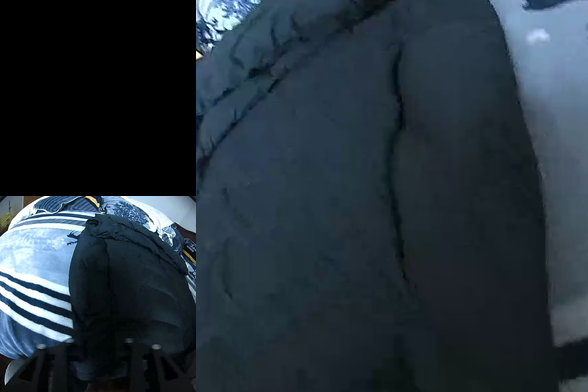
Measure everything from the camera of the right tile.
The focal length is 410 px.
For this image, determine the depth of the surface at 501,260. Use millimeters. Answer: 128
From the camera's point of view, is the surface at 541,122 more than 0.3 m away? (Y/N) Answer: N
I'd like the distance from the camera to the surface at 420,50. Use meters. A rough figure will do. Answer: 0.21
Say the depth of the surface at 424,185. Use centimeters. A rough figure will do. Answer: 15
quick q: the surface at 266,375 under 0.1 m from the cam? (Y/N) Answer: N
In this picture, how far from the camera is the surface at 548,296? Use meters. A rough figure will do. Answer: 0.13
